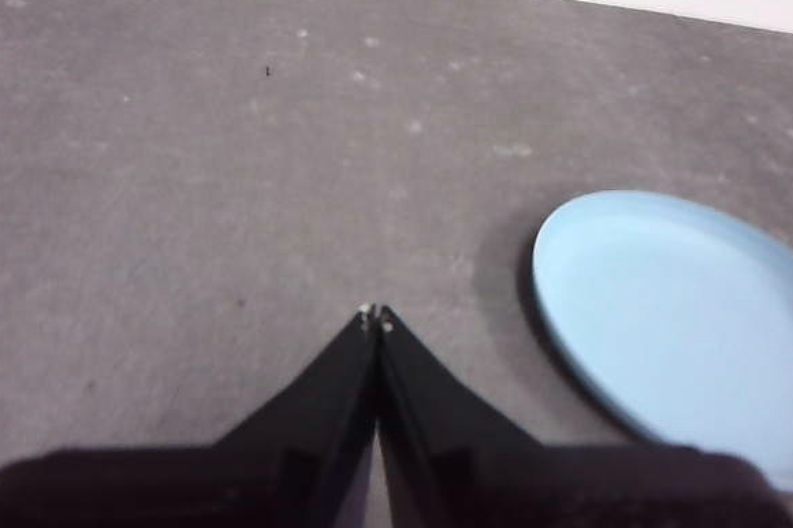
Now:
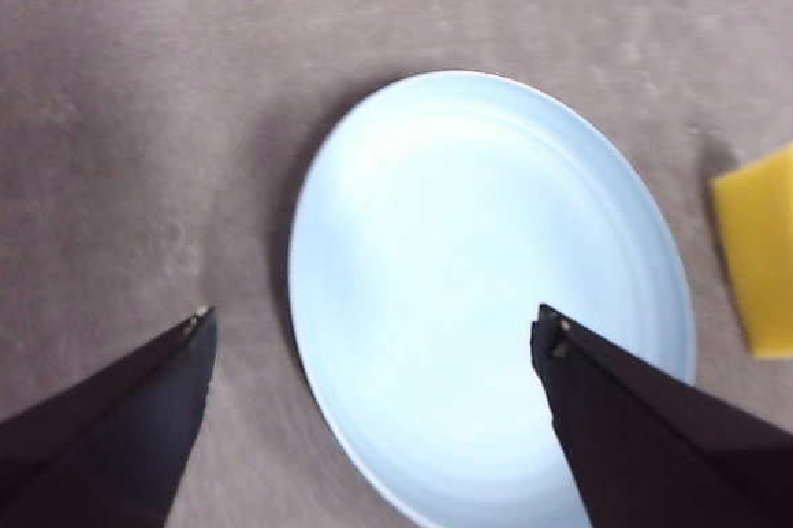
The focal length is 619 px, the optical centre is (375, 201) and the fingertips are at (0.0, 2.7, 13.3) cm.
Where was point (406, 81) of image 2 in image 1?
[611, 192]
